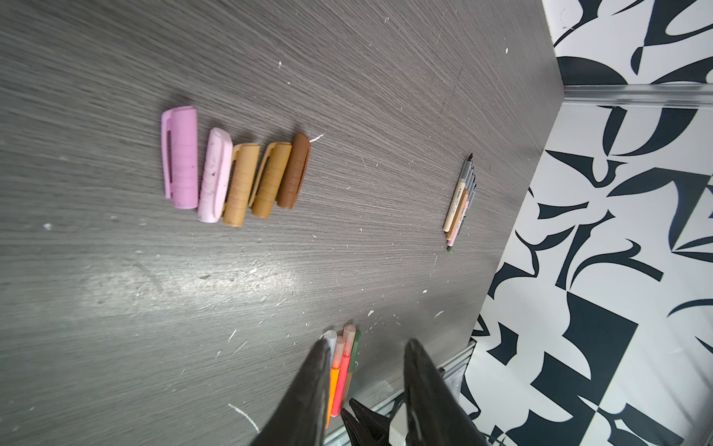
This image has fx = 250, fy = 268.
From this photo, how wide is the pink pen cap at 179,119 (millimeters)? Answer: 21 mm.
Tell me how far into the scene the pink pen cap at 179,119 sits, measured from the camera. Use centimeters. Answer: 14.3 cm.
